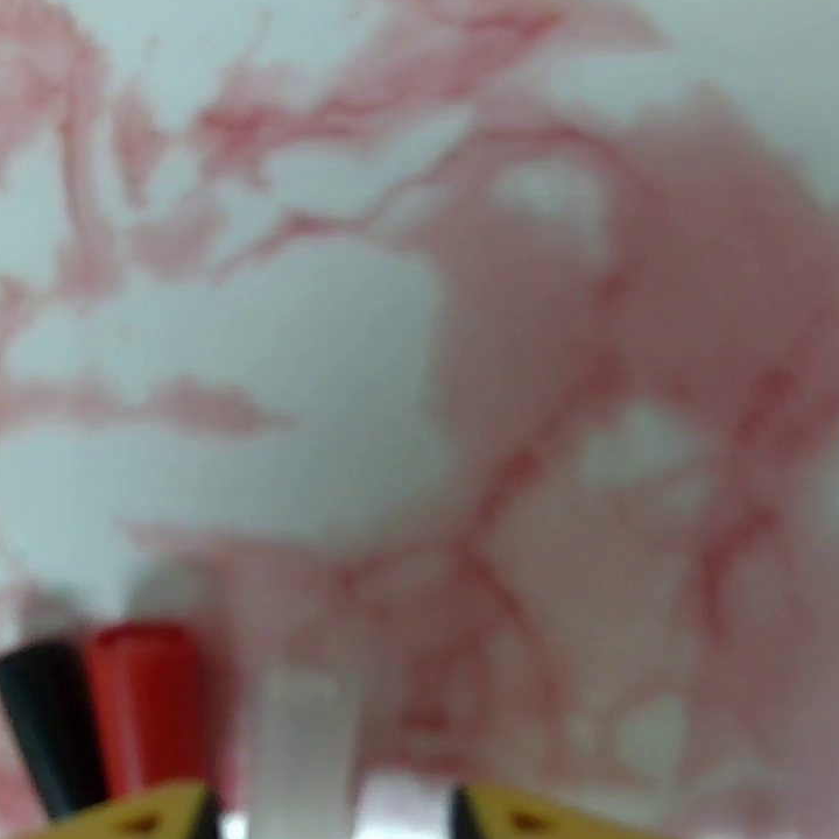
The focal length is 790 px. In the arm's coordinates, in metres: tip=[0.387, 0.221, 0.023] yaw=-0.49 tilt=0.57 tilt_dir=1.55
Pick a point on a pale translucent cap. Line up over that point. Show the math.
Pale translucent cap: at (303, 777)
Spot straight below the gripper: (392, 771)
Offset right in the image ≈ -0.015 m
Offset up in the image ≈ -0.002 m
Image right, in the arm's axes = (cos(yaw), sin(yaw)) = (cos(-0.49), sin(-0.49)) = (0.882, -0.471)
Image up, in the arm's axes = (-sin(yaw), cos(yaw)) = (0.471, 0.882)
Move = offset right × image right + offset up × image up = -0.015 × (0.882, -0.471) + (-0.002) × (0.471, 0.882) = (-0.014, 0.005) m
Goal = tip + move = (0.387, 0.221) + (-0.014, 0.005) = (0.373, 0.226) m
Distance to move = √((-0.014)² + 0.005²) = 0.015 m
Lined up before moving (within 0.02 m)? 0.015 < 0.02, so yes
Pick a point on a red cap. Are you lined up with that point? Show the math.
Red cap: at (142, 698)
Spot straight below the gripper: (392, 771)
Offset right in the image ≈ -0.034 m
Offset up in the image ≈ 0.013 m
Image right, in the arm's axes = (cos(yaw), sin(yaw)) = (cos(-0.49), sin(-0.49)) = (0.882, -0.471)
Image up, in the arm's axes = (-sin(yaw), cos(yaw)) = (0.471, 0.882)
Move = offset right × image right + offset up × image up = -0.034 × (0.882, -0.471) + 0.013 × (0.471, 0.882) = (-0.024, 0.027) m
Goal = tip + move = (0.387, 0.221) + (-0.024, 0.027) = (0.363, 0.248) m
Distance to move = √((-0.024)² + 0.027²) = 0.036 m
Lined up (within 0.02 m)? 0.036 ≥ 0.02, so no
